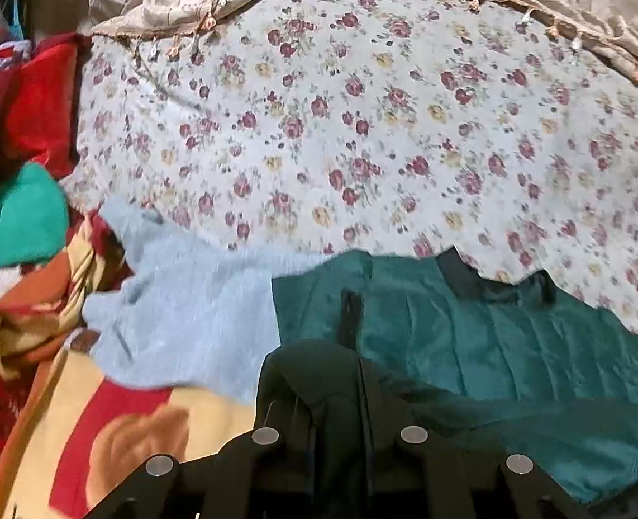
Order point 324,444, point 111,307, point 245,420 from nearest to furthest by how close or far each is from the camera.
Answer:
point 324,444, point 245,420, point 111,307

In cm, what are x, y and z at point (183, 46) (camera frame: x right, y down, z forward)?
(-22.3, -35.3, 45.6)

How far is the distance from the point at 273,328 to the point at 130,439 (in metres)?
0.19

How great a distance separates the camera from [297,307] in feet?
1.08

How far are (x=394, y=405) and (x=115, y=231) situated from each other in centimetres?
44.3

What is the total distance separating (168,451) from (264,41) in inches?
20.73

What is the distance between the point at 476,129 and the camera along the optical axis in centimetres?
41.8

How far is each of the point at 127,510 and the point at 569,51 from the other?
66.0cm

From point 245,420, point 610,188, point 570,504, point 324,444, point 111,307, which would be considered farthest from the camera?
point 610,188

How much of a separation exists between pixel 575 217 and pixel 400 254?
29.5 cm

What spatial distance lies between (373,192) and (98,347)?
0.38 m

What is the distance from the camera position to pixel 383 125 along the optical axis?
0.43 meters

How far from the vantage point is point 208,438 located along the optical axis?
247mm

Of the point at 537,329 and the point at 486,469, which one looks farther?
the point at 537,329

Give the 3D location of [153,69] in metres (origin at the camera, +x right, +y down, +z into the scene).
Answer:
(-0.285, -0.333, 0.481)

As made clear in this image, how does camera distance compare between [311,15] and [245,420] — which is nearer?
[245,420]

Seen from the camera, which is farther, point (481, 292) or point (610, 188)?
point (610, 188)

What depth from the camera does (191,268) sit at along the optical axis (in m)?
0.40

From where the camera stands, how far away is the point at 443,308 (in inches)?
12.24

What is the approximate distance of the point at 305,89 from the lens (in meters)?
0.45

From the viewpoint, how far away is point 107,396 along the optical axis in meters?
0.28

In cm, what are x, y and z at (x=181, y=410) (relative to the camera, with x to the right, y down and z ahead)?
(-12.7, 13.4, 27.4)

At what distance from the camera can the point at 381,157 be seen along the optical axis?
1.439 ft
